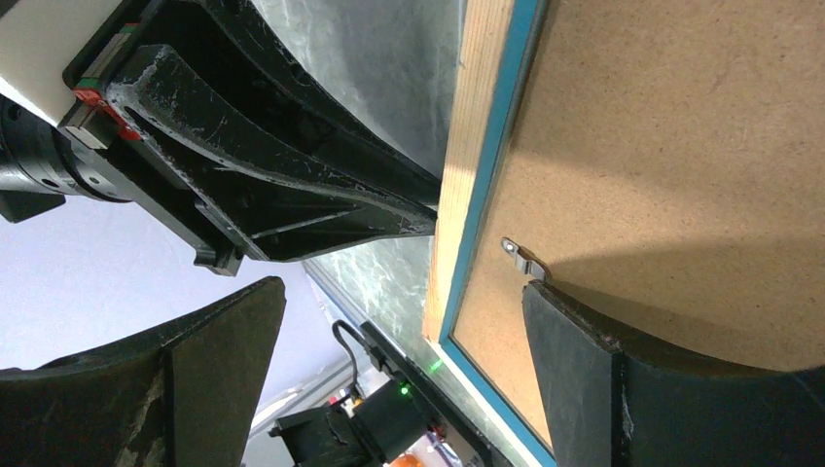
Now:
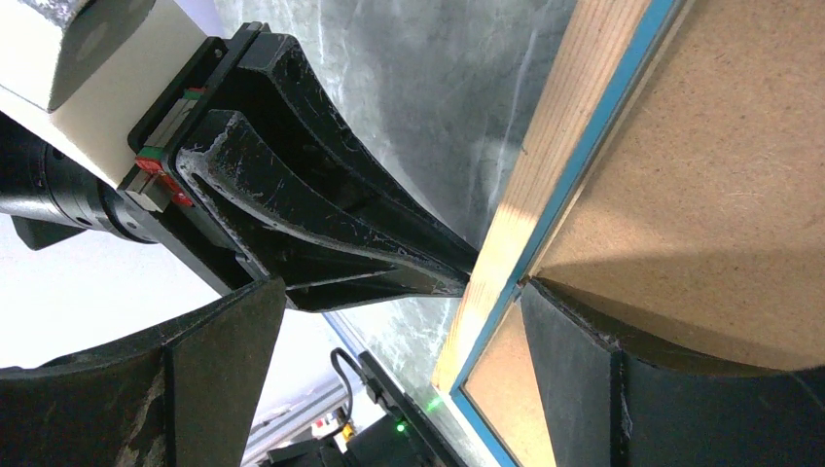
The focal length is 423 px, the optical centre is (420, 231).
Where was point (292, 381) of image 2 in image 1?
[302, 361]
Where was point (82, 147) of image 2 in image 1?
[28, 93]
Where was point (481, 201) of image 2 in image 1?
[444, 139]
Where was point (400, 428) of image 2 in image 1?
[404, 391]
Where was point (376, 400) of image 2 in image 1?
[380, 367]
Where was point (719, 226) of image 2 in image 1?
[643, 107]
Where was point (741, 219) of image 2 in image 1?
[660, 95]
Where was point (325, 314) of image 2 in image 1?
[327, 291]
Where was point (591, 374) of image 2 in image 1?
on the gripper
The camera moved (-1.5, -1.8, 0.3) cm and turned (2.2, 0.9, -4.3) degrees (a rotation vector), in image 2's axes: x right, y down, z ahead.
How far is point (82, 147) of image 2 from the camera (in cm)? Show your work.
Same point in image 1: (28, 93)
Lens distortion: small
With the camera's turn undone = (28, 93) rotated by (-2.2, -0.9, 4.3) degrees = (32, 80)
Disparity in y = 80 - 147 = -67 px
Pixels from centre = 80 - 231 = -151 px
Depth = (focal length × move down - pixels from centre × move ahead) / disparity = (423 × (-1.8) - (-151) × 0.3) / (-67) = (-761.4 - (-45.3)) / (-67) = -716.1 / (-67) = 10.7 cm
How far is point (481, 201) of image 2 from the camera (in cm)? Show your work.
Same point in image 1: (444, 139)
Lens distortion: small
With the camera's turn undone = (444, 139) rotated by (-2.2, -0.9, 4.3) degrees = (443, 158)
Disparity in y = 158 - 201 = -43 px
Pixels from centre = 158 - 231 = -73 px
Depth = (focal length × move down - pixels from centre × move ahead) / disparity = (423 × (-1.8) - (-73) × 0.3) / (-43) = (-761.4 - (-21.9)) / (-43) = -739.5 / (-43) = 17.2 cm
